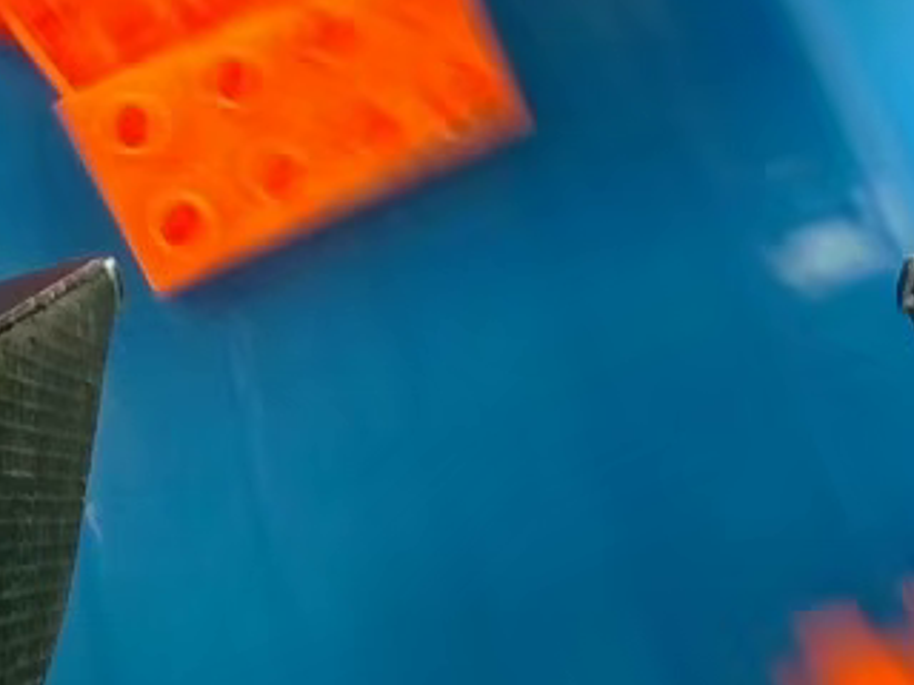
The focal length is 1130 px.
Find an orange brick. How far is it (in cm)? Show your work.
Position in the image: (281, 121)
Edge pixels: (108, 200), (485, 23)
Apparent size = √((485 - 108)² + (200 - 23)²) = 416 px
Actual size ≈ 6.0 cm
Distance = focal length × actual size / apparent size = 1130 × 6.0 / 416 = 16.3 cm
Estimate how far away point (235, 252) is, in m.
0.150
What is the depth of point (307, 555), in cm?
14.4
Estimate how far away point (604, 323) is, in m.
0.155
